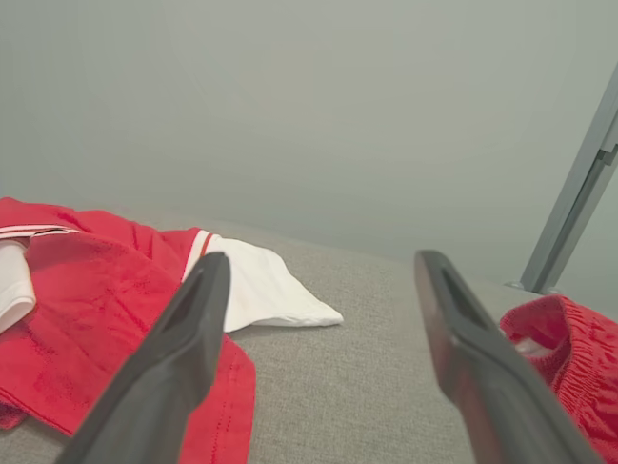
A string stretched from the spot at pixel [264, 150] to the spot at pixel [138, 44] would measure 241 millimetres.
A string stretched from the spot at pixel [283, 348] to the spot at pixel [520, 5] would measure 566 millimetres.
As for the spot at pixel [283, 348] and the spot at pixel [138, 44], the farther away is the spot at pixel [138, 44].
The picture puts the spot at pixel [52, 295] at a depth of 276 millimetres.
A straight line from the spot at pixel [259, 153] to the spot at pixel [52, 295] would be 498 millimetres long.
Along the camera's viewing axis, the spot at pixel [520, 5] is 606 millimetres out.
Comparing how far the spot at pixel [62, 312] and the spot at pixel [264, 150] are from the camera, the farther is the spot at pixel [264, 150].
